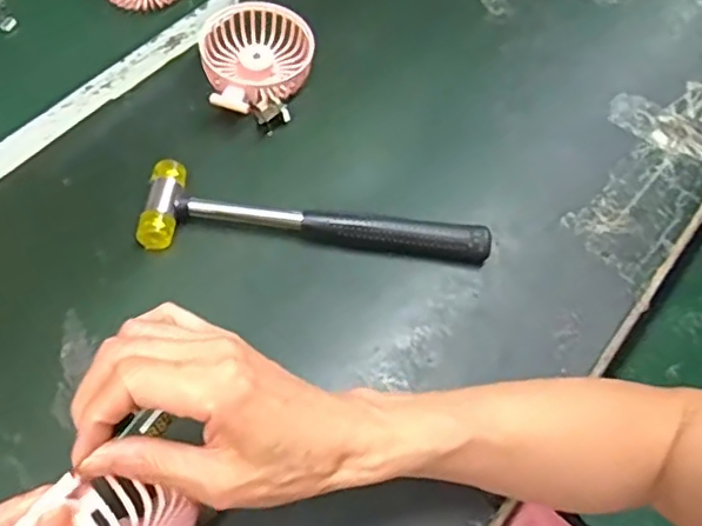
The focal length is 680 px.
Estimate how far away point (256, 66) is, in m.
0.537
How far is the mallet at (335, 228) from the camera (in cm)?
47.7
